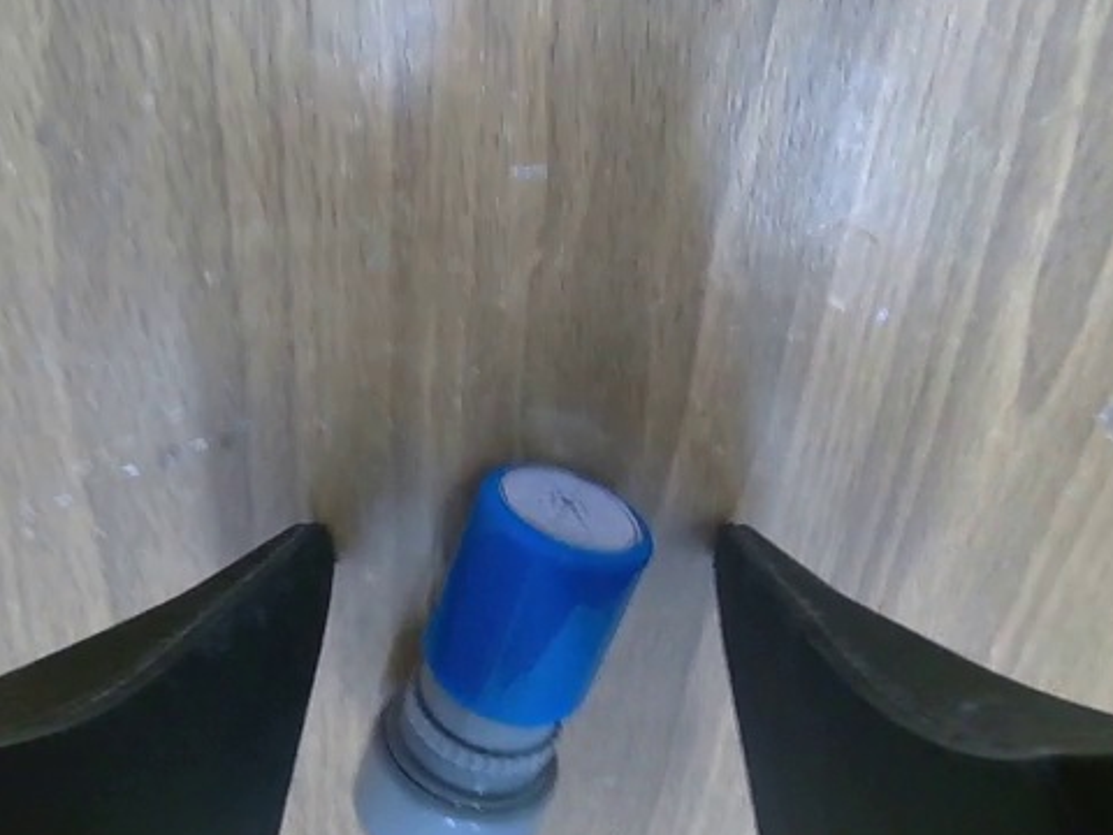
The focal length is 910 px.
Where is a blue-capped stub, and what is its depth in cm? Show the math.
Position in the image: (550, 557)
Opposite edges: (480, 712), (583, 479)
Size in the image = √((583 - 480)² + (712 - 479)²) = 255 px
True size ≈ 3.7 cm
Distance = focal length × true size / size in the image = 910 × 3.7 / 255 = 13.2 cm
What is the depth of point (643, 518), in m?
0.140
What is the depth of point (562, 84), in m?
0.120
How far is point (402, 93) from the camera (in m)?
0.120
